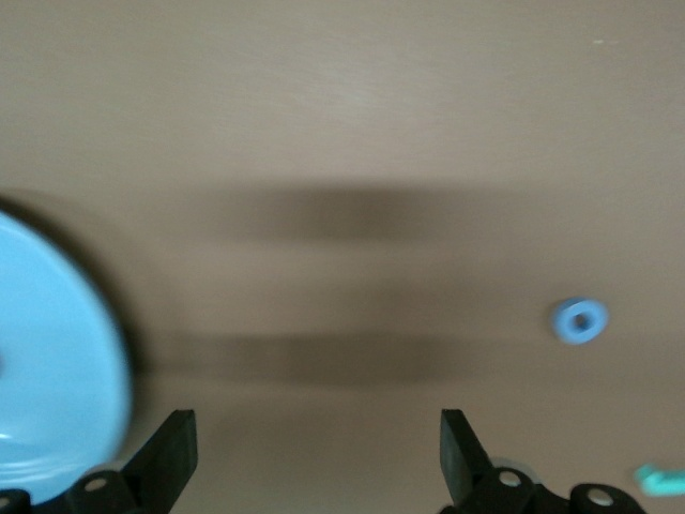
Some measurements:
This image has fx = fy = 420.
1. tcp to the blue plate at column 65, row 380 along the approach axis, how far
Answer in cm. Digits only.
7.5
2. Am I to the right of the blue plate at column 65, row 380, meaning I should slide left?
yes
